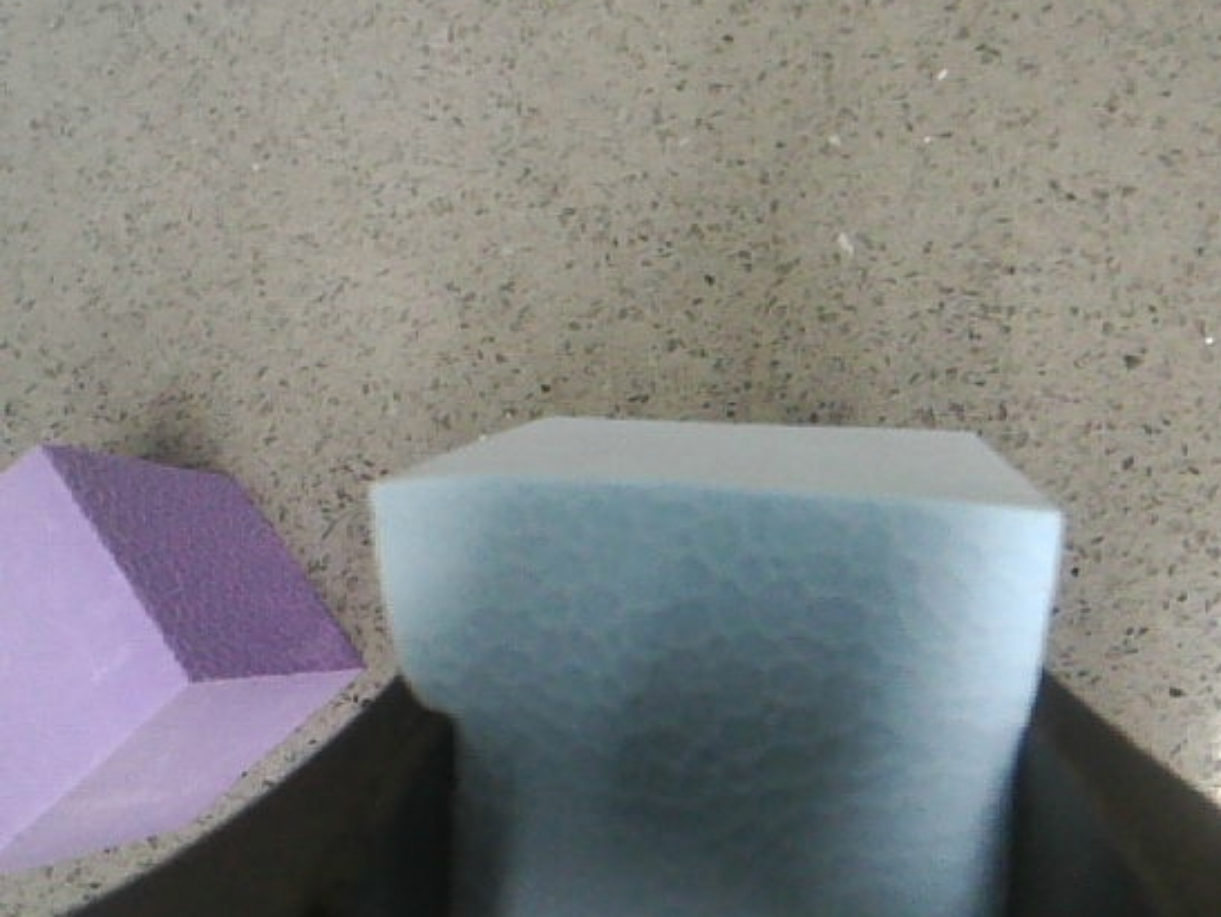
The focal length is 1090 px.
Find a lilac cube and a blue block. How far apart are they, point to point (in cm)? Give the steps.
Lilac cube: pixel (171, 643), depth: about 20.2 cm
Blue block: pixel (732, 656), depth: about 9.4 cm
Offset in the image plane: about 10.3 cm
Depth offset = 20.2 - 9.4 = 10.8 cm
Straight-line distance = sqrt(offset in the image plane^2 + depth offset^2) = sqrt(10.3^2 + 10.8^2) = 14.9 cm
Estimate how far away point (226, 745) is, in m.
0.237
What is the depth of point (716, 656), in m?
0.094
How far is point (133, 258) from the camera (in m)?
0.289
